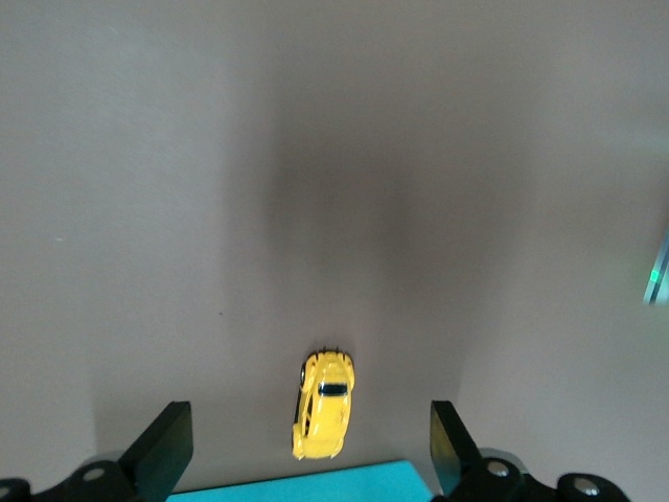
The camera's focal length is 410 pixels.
Input: Which is in closer range of the fingertips, the teal bin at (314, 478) or the yellow beetle car?
a) the yellow beetle car
b) the teal bin
Output: a
